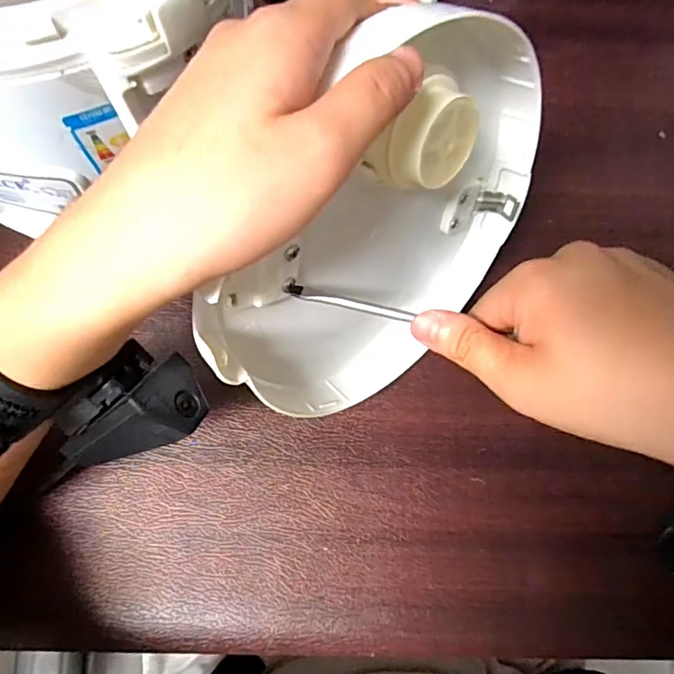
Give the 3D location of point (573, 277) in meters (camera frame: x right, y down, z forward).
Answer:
(0.085, -0.021, 0.185)

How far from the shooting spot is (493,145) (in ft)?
1.00

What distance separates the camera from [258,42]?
0.15 metres

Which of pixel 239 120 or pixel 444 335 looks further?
pixel 444 335

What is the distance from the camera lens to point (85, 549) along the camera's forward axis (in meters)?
0.31

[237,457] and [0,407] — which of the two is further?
[237,457]

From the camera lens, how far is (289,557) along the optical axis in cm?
30.9

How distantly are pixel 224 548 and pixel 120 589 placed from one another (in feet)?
0.21

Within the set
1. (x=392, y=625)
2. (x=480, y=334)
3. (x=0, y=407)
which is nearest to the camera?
(x=0, y=407)

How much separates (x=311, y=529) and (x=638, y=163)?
0.38 m

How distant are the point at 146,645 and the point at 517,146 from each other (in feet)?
1.18

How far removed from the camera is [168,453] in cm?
32.4

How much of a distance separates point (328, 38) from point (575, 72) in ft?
1.25

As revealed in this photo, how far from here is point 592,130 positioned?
427 millimetres

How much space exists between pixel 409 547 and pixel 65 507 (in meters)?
0.21

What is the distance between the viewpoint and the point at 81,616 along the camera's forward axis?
11.81 inches

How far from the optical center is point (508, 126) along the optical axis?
0.953ft

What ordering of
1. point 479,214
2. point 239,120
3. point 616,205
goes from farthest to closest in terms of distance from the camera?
point 616,205
point 479,214
point 239,120

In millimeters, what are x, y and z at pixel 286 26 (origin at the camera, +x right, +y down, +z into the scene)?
(-15, -92, 151)

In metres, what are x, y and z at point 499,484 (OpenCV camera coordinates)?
(0.104, 0.094, 0.328)

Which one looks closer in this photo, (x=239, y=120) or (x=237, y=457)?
(x=239, y=120)

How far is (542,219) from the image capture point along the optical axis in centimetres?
39.3

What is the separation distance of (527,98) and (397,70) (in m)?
0.14
